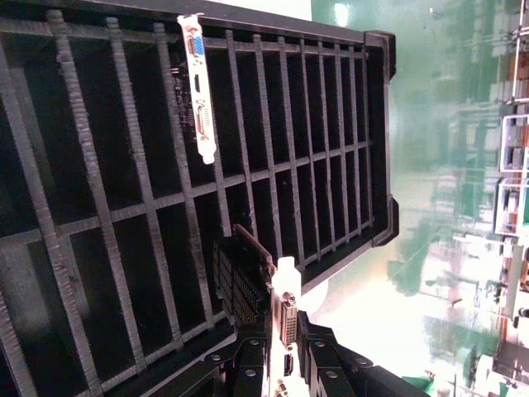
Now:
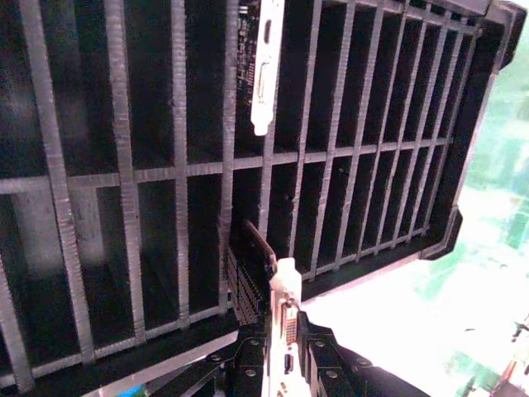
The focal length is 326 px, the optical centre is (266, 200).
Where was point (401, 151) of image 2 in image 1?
[331, 158]
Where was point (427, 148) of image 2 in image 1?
[352, 152]
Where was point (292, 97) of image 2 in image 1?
[229, 130]
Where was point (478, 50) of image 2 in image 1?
[370, 69]
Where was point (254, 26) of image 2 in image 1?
[186, 81]
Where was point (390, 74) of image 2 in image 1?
[304, 98]
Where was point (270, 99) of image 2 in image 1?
[211, 134]
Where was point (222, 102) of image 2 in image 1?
[173, 144]
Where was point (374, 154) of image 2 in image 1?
[309, 164]
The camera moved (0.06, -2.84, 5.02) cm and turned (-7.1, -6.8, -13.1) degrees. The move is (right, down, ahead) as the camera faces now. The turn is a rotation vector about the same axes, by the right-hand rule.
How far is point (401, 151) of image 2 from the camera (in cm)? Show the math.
In image 1: (331, 158)
Lens distortion: small
Corrected for the turn = (331, 158) rotated by (7.1, 6.8, 13.1) degrees = (387, 136)
Disparity in y = 136 − 151 = -15 px
Pixels from centre = 136 − 200 = -64 px
Depth = (focal length × move down − pixels from centre × move ahead) ÷ disparity = (326 × (-2.84) − (-64) × 5.02) ÷ (-15) = (-925.84 − (-321.28)) ÷ (-15) = -604.56 ÷ (-15) = 40.3 cm
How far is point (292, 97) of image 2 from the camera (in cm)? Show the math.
In image 1: (229, 130)
Lens distortion: small
Corrected for the turn = (229, 130) rotated by (7.1, 6.8, 13.1) degrees = (289, 85)
Disparity in y = 85 − 97 = -12 px
Pixels from centre = 85 − 200 = -115 px
Depth = (focal length × move down − pixels from centre × move ahead) ÷ disparity = (326 × (-2.84) − (-115) × 5.02) ÷ (-12) = (-925.84 − (-577.3)) ÷ (-12) = -348.54 ÷ (-12) = 29.0 cm
